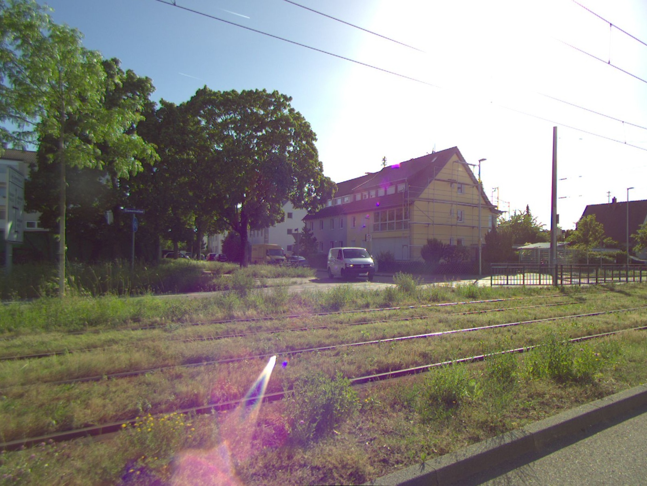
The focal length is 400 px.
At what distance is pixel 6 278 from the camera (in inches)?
557

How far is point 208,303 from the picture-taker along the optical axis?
9.51 m

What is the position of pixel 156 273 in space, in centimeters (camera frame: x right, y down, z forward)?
(-656, 114, 1619)

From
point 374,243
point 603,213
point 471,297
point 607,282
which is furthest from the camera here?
point 603,213

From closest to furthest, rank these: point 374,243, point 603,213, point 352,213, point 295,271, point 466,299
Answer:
point 466,299, point 295,271, point 374,243, point 352,213, point 603,213

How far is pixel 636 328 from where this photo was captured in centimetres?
671

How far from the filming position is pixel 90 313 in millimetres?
7930

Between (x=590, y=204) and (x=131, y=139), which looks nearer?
(x=131, y=139)

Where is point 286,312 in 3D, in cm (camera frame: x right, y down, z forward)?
(-85, 155, 942)

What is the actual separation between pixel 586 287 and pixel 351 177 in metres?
42.0

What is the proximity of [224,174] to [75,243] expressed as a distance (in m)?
9.97

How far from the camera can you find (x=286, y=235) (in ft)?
237

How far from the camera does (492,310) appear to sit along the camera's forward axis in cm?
903

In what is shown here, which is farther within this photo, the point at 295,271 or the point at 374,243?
the point at 374,243

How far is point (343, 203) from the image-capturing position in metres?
49.1

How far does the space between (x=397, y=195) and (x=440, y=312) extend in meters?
31.4

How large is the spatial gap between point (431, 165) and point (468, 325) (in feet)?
108

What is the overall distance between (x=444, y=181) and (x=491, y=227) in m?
6.31

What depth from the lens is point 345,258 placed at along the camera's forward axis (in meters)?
23.2

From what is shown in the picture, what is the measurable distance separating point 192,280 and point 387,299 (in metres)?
8.82

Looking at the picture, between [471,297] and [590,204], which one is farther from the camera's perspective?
[590,204]

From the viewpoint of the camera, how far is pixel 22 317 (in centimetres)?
769

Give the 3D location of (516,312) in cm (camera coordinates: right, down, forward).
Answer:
(441, 151, 880)
